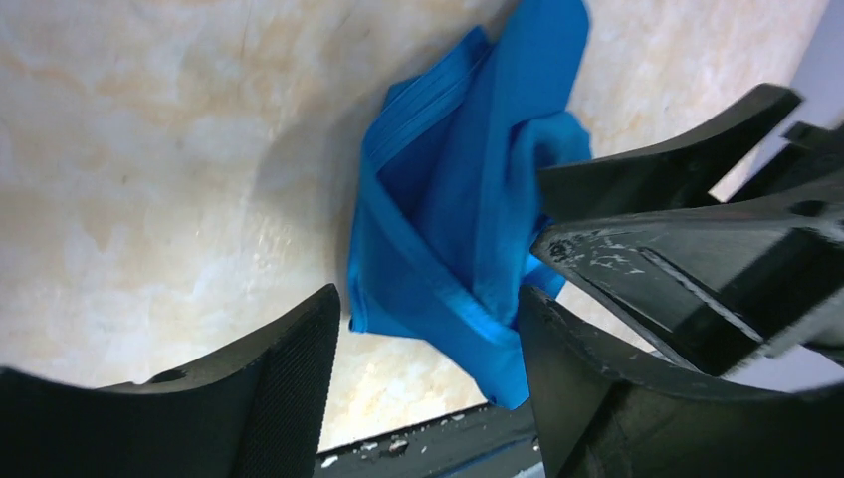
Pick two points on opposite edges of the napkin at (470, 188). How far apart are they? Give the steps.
Real size ≈ 8.2 cm
Opposite edges: (360, 165), (539, 203)
Size in the image = √((539 − 360)² + (203 − 165)²) = 183 px
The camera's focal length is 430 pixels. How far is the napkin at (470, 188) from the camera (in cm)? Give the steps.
Distance from the camera = focal length × real size / size in the image = 430 × 8.2 / 183 = 19.3 cm
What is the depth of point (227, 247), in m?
0.188
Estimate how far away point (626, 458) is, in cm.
6.7
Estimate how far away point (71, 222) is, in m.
0.148
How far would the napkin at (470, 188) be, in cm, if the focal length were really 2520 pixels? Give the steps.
Distance from the camera = focal length × real size / size in the image = 2520 × 8.2 / 183 = 112.9 cm
